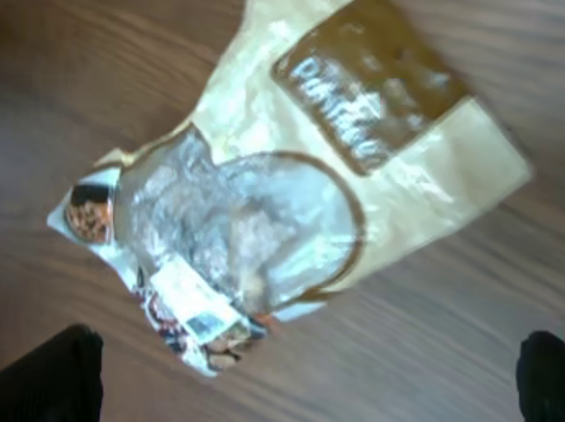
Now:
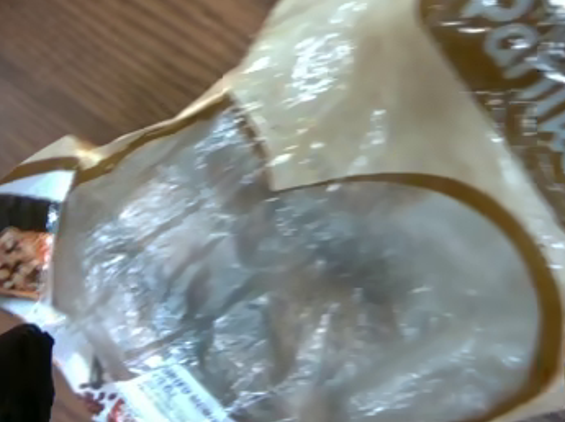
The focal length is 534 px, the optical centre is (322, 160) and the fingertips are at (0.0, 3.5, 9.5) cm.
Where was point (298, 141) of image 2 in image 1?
[224, 140]
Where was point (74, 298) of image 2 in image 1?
[126, 230]
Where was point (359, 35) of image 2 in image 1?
[246, 88]
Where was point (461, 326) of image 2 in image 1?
[316, 226]
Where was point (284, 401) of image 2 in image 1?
[236, 276]
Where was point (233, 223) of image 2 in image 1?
[199, 183]
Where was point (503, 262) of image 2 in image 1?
[329, 190]
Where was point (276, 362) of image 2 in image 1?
[229, 254]
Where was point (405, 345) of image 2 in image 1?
[290, 239]
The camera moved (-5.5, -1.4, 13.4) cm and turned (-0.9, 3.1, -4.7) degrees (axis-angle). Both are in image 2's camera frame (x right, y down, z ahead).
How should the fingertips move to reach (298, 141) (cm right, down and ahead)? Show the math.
In image 1: (224, 140)
Lens distortion: small
Corrected for the turn = (224, 140) rotated by (0.9, -3.1, 4.7) degrees = (196, 122)
Parallax in x = 196 - 298 = -102 px
Pixels from centre = 196 - 322 = -126 px
Depth = (focal length * move right - pixels from centre * move ahead) / parallax = (534 * (-5.5) - (-126) * 13.4) / (-102) = (-2937 - (-1688.4)) / (-102) = -1248.6 / (-102) = 12.2 cm
Right of the camera = (x - centre x) * depth / focal length = (298 - 322) * 12.2 / 534 = -0.5 cm
Down from the camera = (y - centre y) * depth / focal length = (141 - 160) * 12.2 / 534 = -0.4 cm
Offset = (right, down, depth) - fingertips = (-0.5, -0.4, 12.2) - (0.0, 3.5, 9.5) = (-0.5, -3.9, 2.7) cm
Is that point where the fingertips would close? no
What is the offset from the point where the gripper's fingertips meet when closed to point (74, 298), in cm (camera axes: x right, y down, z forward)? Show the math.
In image 1: (126, 230)
Lens distortion: small
Corrected for the turn = (126, 230) rotated by (0.9, -3.1, 4.7) degrees = (88, 205)
Parallax in y = 205 - 298 = -93 px
Pixels from centre = 205 - 160 = 45 px
Depth = (focal length * move down - pixels from centre * move ahead) / parallax = (534 * (-1.4) - 45 * 13.4) / (-93) = (-747.6 - 603) / (-93) = -1350.6 / (-93) = 14.5 cm
Right of the camera = (x - centre x) * depth / focal length = (74 - 322) * 14.5 / 534 = -6.7 cm
Down from the camera = (y - centre y) * depth / focal length = (298 - 160) * 14.5 / 534 = 3.7 cm
Offset = (right, down, depth) - fingertips = (-6.7, 3.7, 14.5) - (0.0, 3.5, 9.5) = (-6.7, 0.2, 5.0) cm
Is that point where the fingertips would close? no
